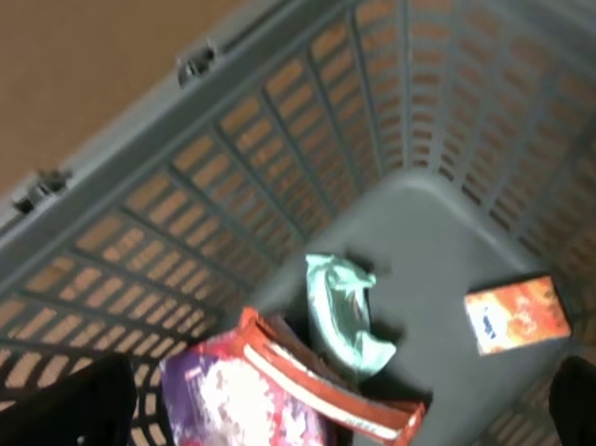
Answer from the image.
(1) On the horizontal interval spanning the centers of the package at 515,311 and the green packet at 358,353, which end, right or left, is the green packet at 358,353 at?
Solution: left
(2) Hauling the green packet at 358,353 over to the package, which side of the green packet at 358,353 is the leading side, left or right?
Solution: right
